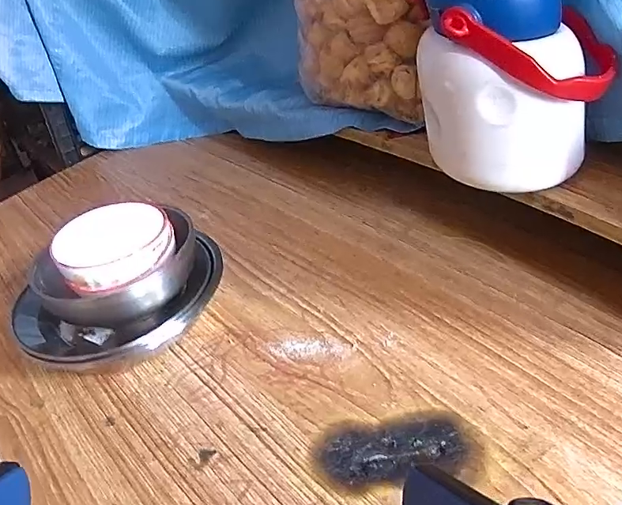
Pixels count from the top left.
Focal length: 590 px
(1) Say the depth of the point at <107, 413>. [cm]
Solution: 33.7 cm
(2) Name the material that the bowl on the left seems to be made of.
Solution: Shiny metal, perhaps stainless steel.
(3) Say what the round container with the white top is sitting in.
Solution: The round container with the white top is sitting in a metal bowl.
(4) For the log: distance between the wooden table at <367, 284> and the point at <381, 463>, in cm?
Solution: 15.1 cm
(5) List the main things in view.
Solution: In view are a wooden table, a metal bowl on a metal plate with a white-topped round container in it, a white jug with a blue lid and red handle, a clear bag or container of light brown pieces, a blue cloth, and a dark burnt-looking patch on the table.
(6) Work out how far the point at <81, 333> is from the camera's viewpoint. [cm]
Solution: 35.8 cm
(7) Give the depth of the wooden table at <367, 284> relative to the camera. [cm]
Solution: 40.8 cm
